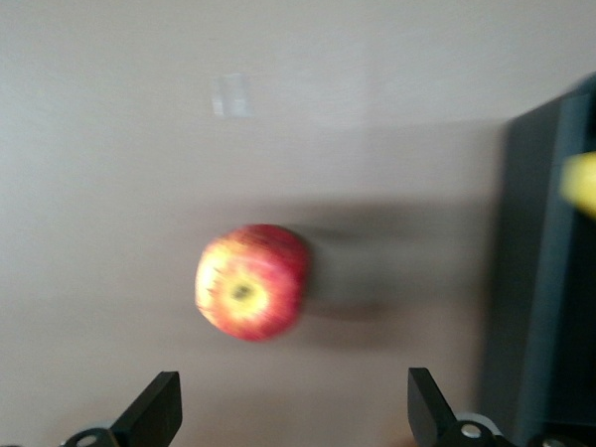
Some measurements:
| the apple at (252, 270) along-axis distance ahead of gripper | 6.1 centimeters. |
| the apple at (252, 270) vertical alignment error from the gripper axis, hand camera | 3.5 centimeters up. |
| the apple at (252, 270) L-R distance from jaws | 2.9 centimeters to the left. |
